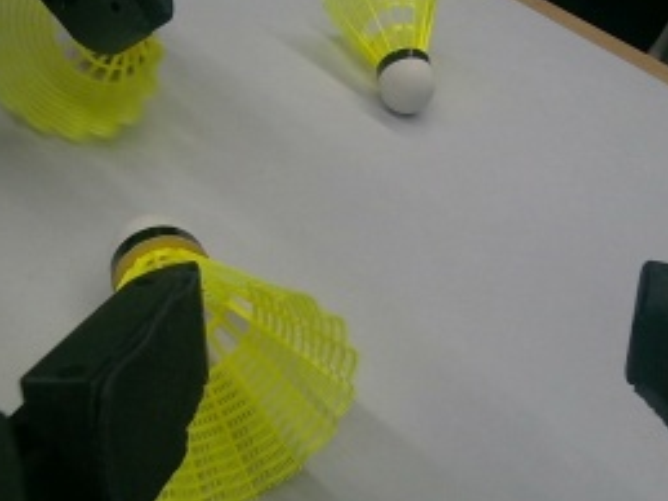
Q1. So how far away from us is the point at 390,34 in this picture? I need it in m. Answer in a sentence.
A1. The distance between the lens and the point at 390,34 is 0.266 meters.

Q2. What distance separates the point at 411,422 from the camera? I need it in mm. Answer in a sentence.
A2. The point at 411,422 lies at roughly 162 millimeters from the camera.

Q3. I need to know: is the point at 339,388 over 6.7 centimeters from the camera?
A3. yes

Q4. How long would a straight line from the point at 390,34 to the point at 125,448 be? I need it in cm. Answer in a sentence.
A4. The real-world distance between the point at 390,34 and the point at 125,448 is approximately 24.1 centimeters.

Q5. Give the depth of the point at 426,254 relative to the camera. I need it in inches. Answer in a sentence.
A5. The range from the camera to the point at 426,254 is 8.3 inches.

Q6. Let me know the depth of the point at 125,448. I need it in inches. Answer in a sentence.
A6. The distance between the lens and the point at 125,448 is 2.7 inches.

